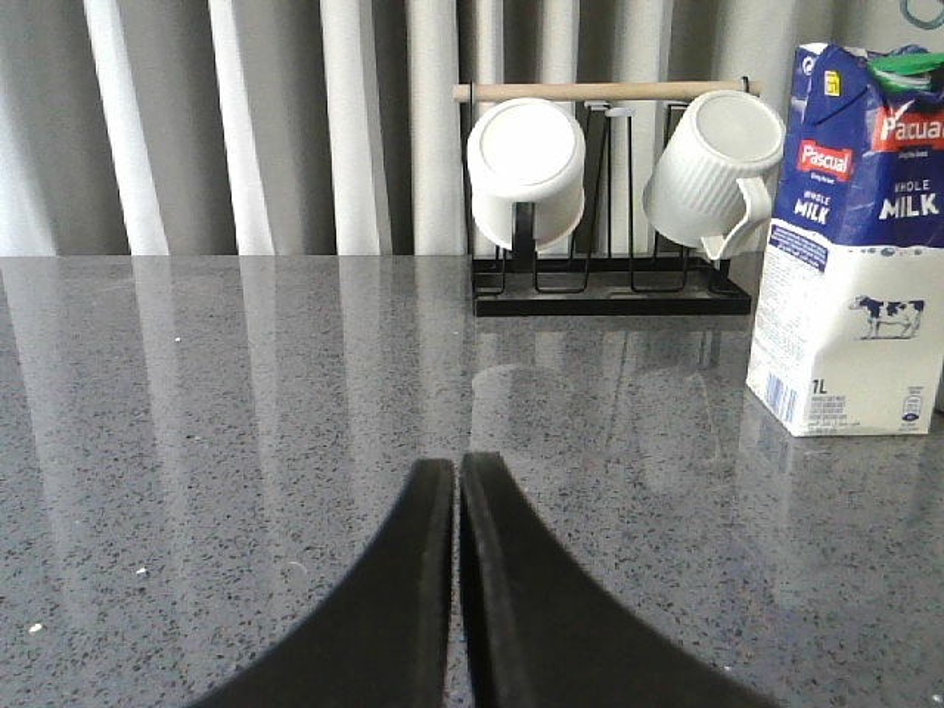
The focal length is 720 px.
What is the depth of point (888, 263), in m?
0.36
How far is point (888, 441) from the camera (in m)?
0.40
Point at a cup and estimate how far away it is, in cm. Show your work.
Location: (705, 198)
Endpoints: (685, 245), (758, 99)
Size in pixels = √((758 − 685)² + (245 − 99)²) = 163 px
Physical size ≈ 11.9 cm
Depth = focal length × physical size ÷ size in pixels = 720 × 11.9 ÷ 163 = 52.6 cm
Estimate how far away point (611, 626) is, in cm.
6.9
